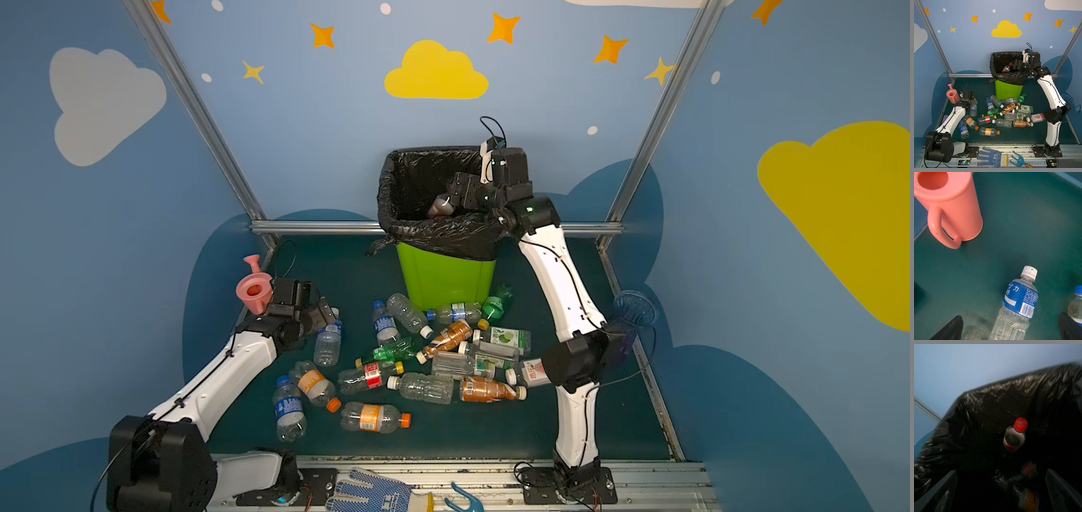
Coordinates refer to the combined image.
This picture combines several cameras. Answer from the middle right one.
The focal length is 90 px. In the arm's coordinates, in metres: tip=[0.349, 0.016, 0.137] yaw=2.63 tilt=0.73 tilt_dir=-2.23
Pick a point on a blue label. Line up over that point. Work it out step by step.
Blue label: pixel (1020, 299)
Where the gripper would land: (1000, 301)
Error right in the image ~ 0.031 m
Error up in the image ~ 0.008 m
Image right, in the arm's axes = (cos(yaw), sin(yaw)) = (cos(2.63), sin(2.63)) = (-0.872, 0.490)
Image up, in the arm's axes = (-sin(yaw), cos(yaw)) = (-0.490, -0.872)
Move = error right * image right + error up * image up = 0.031 * (-0.872, 0.490) + 0.008 * (-0.490, -0.872) = (-0.031, 0.008) m
Goal = tip + move = (0.349, 0.016) + (-0.031, 0.008) = (0.318, 0.024) m
Distance to move = sqrt((-0.031)**2 + 0.008**2) = 0.032 m
Already lined up (within 0.02 m)? 0.032 >= 0.02, so no
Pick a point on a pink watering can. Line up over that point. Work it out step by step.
Pink watering can: pixel (949, 208)
Where the gripper would land: (1000, 301)
Error right in the image ~ -0.084 m
Error up in the image ~ 0.133 m
Image right, in the arm's axes = (cos(yaw), sin(yaw)) = (cos(2.63), sin(2.63)) = (-0.872, 0.490)
Image up, in the arm's axes = (-sin(yaw), cos(yaw)) = (-0.490, -0.872)
Move = error right * image right + error up * image up = -0.084 * (-0.872, 0.490) + 0.133 * (-0.490, -0.872) = (0.008, -0.157) m
Goal = tip + move = (0.349, 0.016) + (0.008, -0.157) = (0.357, -0.141) m
Distance to move = sqrt(0.008**2 + (-0.157)**2) = 0.157 m
Already lined up (within 0.02 m)? 0.157 >= 0.02, so no
